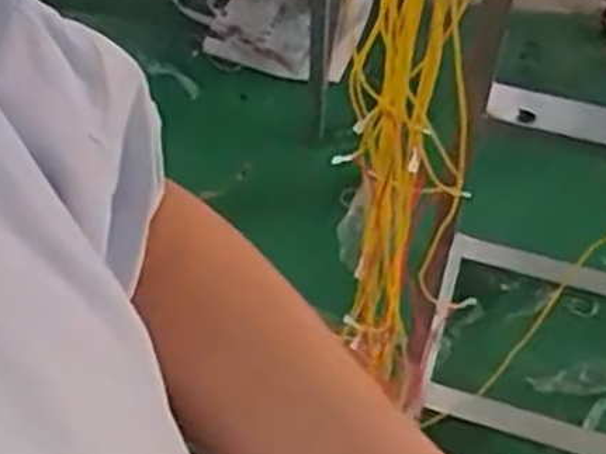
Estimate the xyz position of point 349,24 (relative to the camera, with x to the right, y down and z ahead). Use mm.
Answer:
(90, -398, 1810)

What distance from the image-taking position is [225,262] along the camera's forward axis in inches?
15.74

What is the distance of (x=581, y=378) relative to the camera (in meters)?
1.484

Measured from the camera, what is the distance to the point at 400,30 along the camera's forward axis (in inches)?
25.27

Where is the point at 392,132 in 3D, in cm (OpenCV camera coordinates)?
(7.2, -7.7, 75.0)

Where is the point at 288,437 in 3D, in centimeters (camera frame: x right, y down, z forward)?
(-0.6, 8.2, 35.9)

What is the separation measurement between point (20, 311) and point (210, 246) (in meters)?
0.151

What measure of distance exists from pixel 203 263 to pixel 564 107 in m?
0.592

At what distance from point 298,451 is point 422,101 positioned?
354 mm

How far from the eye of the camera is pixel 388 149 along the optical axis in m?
0.768

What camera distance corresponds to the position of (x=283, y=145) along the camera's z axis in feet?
5.882

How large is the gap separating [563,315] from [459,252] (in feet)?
0.657

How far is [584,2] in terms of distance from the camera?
191.8cm

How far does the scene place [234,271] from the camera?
1.304 feet

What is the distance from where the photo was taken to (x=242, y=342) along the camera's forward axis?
38.5cm

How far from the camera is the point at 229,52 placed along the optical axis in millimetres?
1861
